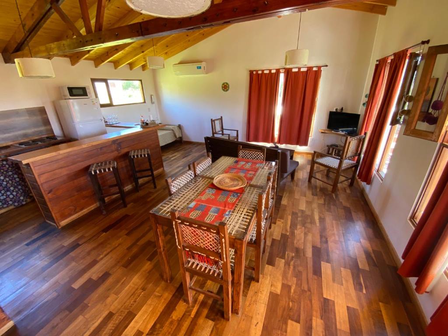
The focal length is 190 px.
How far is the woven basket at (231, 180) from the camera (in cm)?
183.0
